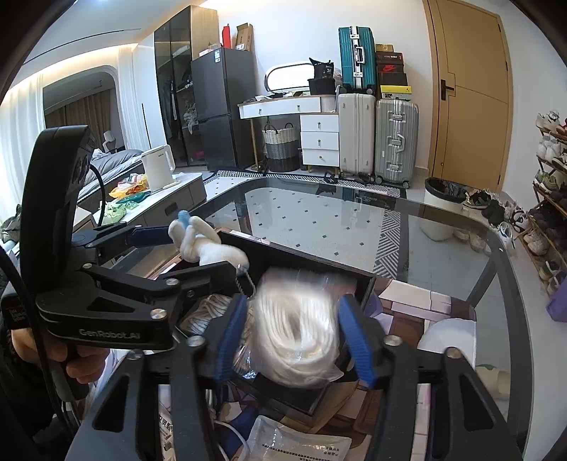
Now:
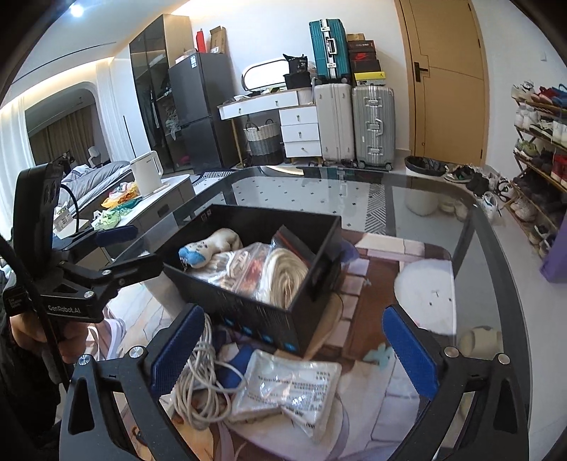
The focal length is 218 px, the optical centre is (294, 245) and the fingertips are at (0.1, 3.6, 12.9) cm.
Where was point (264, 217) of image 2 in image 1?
[289, 258]
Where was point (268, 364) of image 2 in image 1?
[273, 432]
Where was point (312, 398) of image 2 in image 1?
out of view
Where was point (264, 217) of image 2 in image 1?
[290, 258]
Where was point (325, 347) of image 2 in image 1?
[336, 418]
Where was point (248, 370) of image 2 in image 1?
[251, 436]
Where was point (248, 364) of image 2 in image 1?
[251, 430]
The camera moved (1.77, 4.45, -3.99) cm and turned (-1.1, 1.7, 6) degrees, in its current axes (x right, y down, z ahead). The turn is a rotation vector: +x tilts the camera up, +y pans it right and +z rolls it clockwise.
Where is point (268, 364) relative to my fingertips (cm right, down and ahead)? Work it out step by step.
Match in image 1: (273, 432)
Lens distortion: too large to triangulate
Depth ≈ 16.6 cm
Right of the camera ≈ -2.2 cm
Down from the camera ≈ 10.2 cm
From the fingertips = (right, down, depth) - fingertips = (-2.2, 10.2, 16.6) - (0.1, 3.6, 12.9) = (-2.3, 6.6, 3.7) cm
Is that point where the fingertips would close? no
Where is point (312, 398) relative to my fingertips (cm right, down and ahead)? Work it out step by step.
Match in image 1: out of view, so can't triangulate
Depth ≈ 13.6 cm
Right of the camera ≈ 1.4 cm
Down from the camera ≈ 11.7 cm
From the fingertips = (right, down, depth) - fingertips = (1.4, 11.7, 13.6) - (0.1, 3.6, 12.9) = (1.3, 8.1, 0.7) cm
Is that point where the fingertips would close? no
